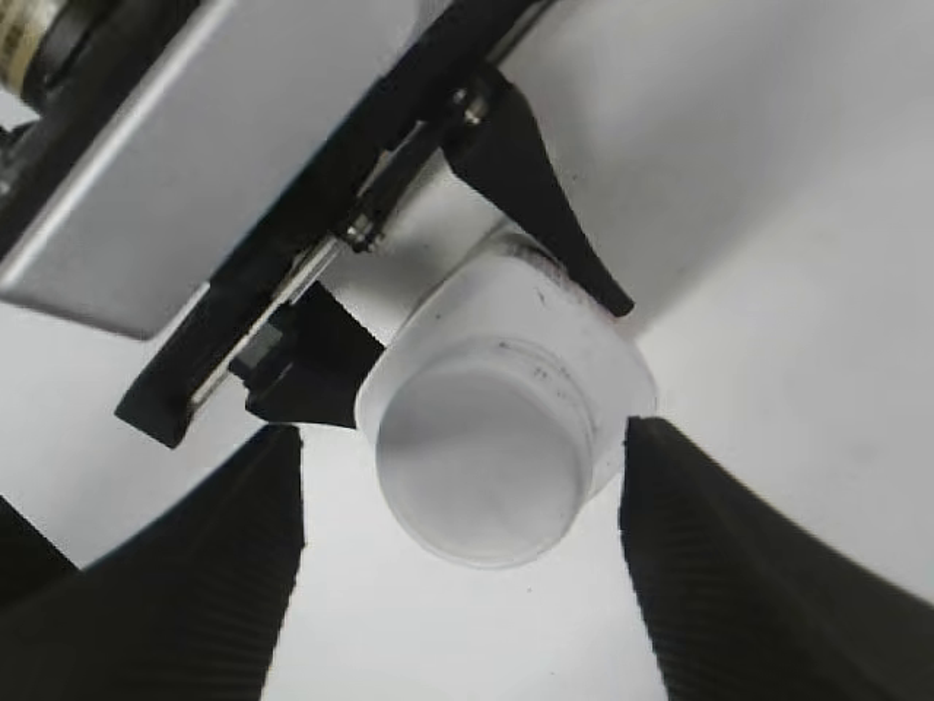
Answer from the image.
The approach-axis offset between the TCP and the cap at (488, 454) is 0.5 cm.
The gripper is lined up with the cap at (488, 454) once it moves 0.4 cm right and 0.0 cm up.
